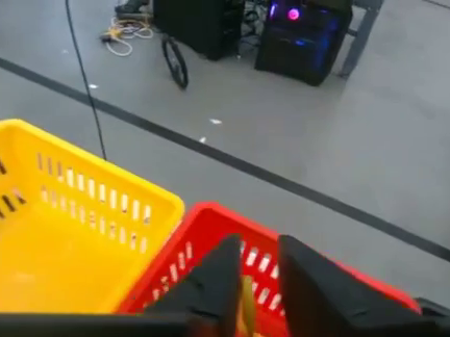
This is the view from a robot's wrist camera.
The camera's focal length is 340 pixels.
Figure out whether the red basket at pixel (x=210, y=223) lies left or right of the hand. left
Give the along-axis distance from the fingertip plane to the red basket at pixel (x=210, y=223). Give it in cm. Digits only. 5.5
